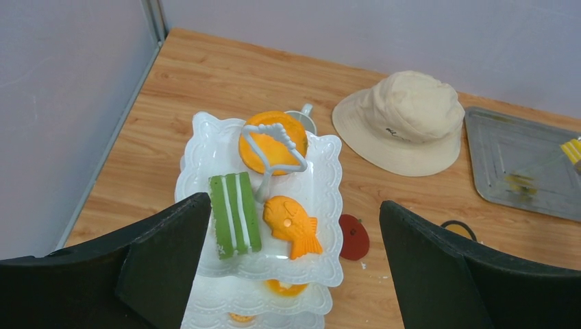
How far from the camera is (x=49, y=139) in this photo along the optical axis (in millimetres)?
432

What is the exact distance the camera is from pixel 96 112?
0.53 m

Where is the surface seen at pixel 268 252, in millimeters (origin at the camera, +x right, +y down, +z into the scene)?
(-23, 71, 246)

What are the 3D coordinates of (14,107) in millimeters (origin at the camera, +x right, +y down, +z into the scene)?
(-353, -75, 366)

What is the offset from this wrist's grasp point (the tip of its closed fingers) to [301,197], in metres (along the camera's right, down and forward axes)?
(0.006, 0.009, 0.123)

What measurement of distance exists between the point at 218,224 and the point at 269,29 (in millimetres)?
573

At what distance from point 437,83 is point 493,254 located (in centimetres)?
57.0

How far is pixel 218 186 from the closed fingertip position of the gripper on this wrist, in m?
0.11

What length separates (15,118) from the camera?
0.37m

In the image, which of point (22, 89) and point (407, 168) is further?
point (407, 168)

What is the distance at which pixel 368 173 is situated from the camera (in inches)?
23.70

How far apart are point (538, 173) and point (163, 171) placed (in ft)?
2.68

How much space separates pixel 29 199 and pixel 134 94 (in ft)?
0.97

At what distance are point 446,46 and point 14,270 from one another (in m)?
0.77

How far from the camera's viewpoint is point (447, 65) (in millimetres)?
698

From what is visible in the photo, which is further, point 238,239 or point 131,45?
point 131,45

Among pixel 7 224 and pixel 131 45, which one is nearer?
pixel 7 224

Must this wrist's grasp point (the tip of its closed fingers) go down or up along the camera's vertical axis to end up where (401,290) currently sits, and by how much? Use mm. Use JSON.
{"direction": "down", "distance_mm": 31}

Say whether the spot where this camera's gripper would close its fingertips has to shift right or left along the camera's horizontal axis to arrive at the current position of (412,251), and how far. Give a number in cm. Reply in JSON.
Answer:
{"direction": "right", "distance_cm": 4.3}

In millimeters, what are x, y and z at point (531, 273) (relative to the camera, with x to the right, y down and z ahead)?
(47, 21, 58)

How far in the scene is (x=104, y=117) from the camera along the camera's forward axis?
553mm

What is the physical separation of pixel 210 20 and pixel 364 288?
64.6cm

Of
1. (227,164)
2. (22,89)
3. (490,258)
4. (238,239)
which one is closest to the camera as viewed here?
(490,258)

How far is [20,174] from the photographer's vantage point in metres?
0.40

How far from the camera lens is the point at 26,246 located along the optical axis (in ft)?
1.40

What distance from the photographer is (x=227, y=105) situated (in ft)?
2.03

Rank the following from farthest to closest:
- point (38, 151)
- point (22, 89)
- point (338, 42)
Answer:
point (338, 42), point (38, 151), point (22, 89)
